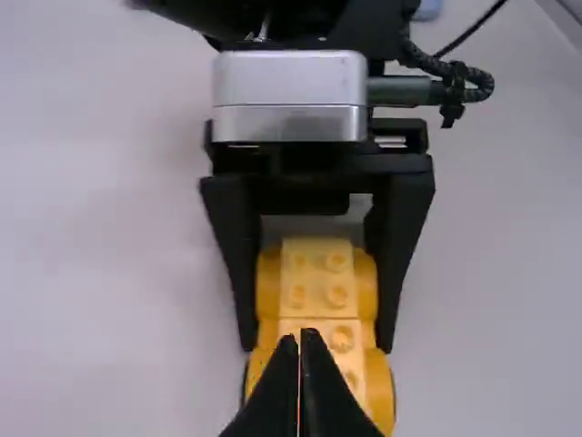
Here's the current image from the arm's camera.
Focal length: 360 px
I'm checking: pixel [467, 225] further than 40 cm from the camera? no
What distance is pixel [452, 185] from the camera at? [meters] 0.244 m
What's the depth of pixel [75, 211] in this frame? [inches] 8.9 in
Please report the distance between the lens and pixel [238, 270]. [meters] 0.153 m
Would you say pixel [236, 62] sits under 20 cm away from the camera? yes
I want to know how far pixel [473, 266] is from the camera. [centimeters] 20.4 cm
